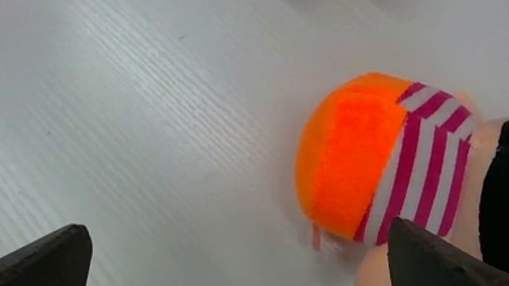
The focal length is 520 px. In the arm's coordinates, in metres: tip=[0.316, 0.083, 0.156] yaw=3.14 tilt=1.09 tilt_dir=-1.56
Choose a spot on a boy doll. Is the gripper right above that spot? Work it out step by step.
Boy doll: pixel (357, 157)
Where the gripper would land: (253, 256)
Offset right in the picture ≈ 0.046 m
Offset up in the picture ≈ 0.035 m
Picture right, in the arm's axes = (cos(yaw), sin(yaw)) = (cos(3.14), sin(3.14)) = (-1.000, 0.002)
Picture up, in the arm's axes = (-sin(yaw), cos(yaw)) = (-0.002, -1.000)
Move = offset right × picture right + offset up × picture up = 0.046 × (-1.000, 0.002) + 0.035 × (-0.002, -1.000) = (-0.046, -0.035) m
New position = tip + move = (0.316, 0.083) + (-0.046, -0.035) = (0.270, 0.048) m
Distance to move = √((-0.046)² + (-0.035)²) = 0.058 m
Lined up (within 0.02 m)? 0.058 ≥ 0.02, so no
